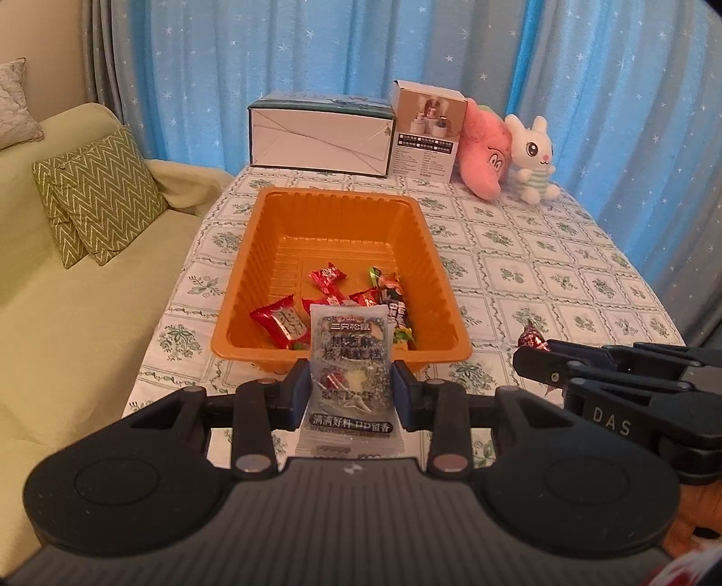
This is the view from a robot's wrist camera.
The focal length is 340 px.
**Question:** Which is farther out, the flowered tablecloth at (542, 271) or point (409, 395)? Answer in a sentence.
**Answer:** The flowered tablecloth at (542, 271) is further away.

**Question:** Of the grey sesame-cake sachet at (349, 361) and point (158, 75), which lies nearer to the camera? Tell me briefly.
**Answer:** Looks like the grey sesame-cake sachet at (349, 361).

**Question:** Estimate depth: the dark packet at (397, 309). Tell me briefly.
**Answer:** Roughly 35.4 centimetres from the viewpoint.

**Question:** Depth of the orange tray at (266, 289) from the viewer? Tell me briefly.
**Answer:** 37.5 centimetres.

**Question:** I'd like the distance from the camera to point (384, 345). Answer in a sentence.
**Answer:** That's 15.7 centimetres.

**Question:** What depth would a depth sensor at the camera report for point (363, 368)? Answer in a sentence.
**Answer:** It's 14.8 centimetres away.

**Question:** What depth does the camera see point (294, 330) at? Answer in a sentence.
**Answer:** The depth is 30.9 centimetres.

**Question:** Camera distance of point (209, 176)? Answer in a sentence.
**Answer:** That's 99.2 centimetres.

